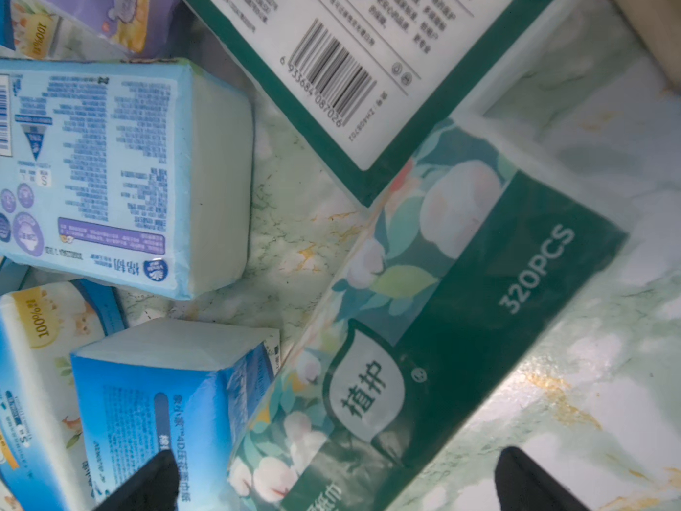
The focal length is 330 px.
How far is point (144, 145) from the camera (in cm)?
14.6
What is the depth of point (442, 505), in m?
0.193
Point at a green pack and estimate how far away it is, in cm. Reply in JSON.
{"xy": [451, 323], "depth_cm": 8.7}
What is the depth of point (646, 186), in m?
0.143
